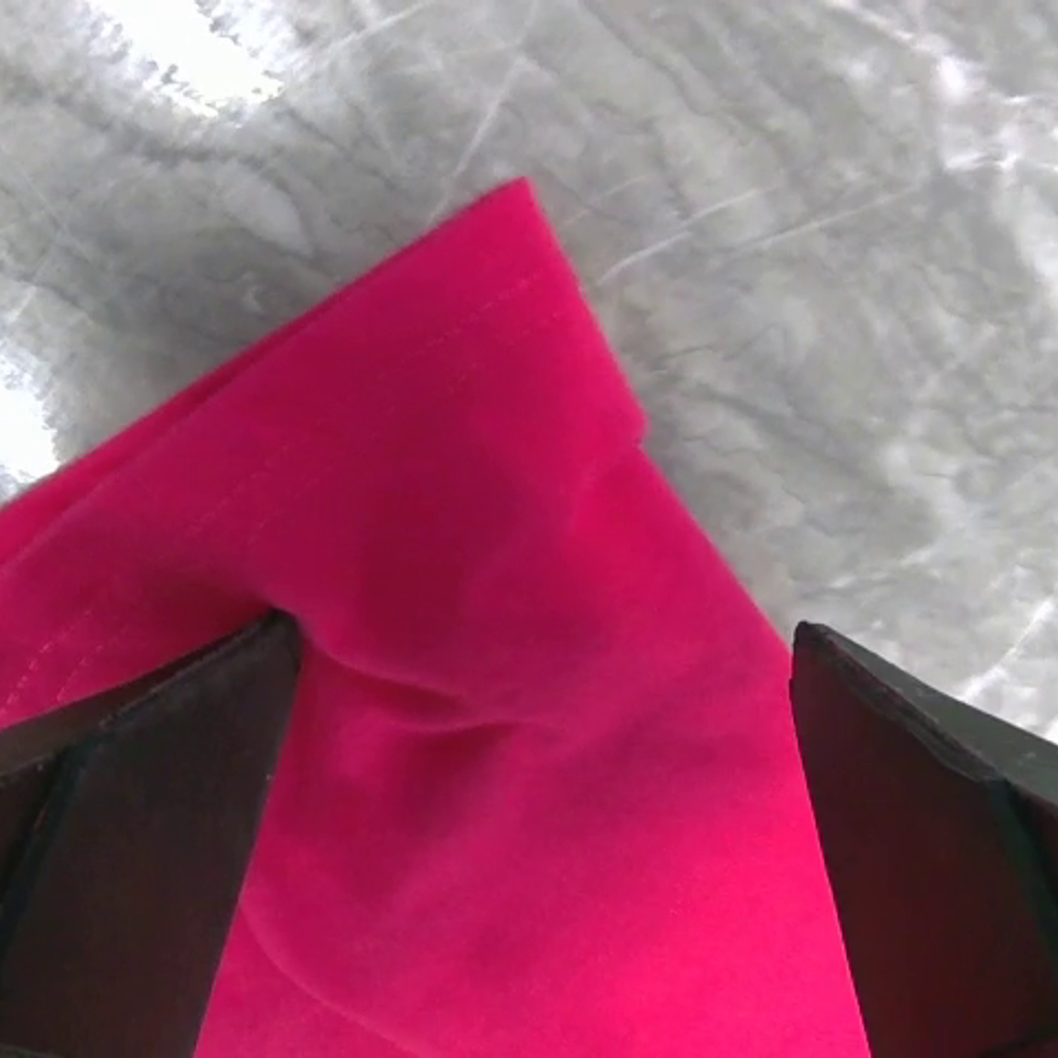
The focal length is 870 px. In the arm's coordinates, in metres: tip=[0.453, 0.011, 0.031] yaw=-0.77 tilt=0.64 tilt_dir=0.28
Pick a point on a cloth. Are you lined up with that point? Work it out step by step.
Cloth: at (541, 838)
Going straight down, the gripper lands at: (525, 616)
Gap right in the image ≈ 0.003 m
Gap up in the image ≈ -0.052 m
Image right, in the arm's axes = (cos(yaw), sin(yaw)) = (cos(-0.77), sin(-0.77)) = (0.718, -0.696)
Image up, in the arm's axes = (-sin(yaw), cos(yaw)) = (0.696, 0.718)
Move = gap right × image right + gap up × image up = 0.003 × (0.718, -0.696) + (-0.052) × (0.696, 0.718) = (-0.034, -0.039) m
Goal = tip + move = (0.453, 0.011) + (-0.034, -0.039) = (0.419, -0.028) m
Distance to move = √((-0.034)² + (-0.039)²) = 0.052 m
Lined up (within 0.02 m)? 0.052 ≥ 0.02, so no
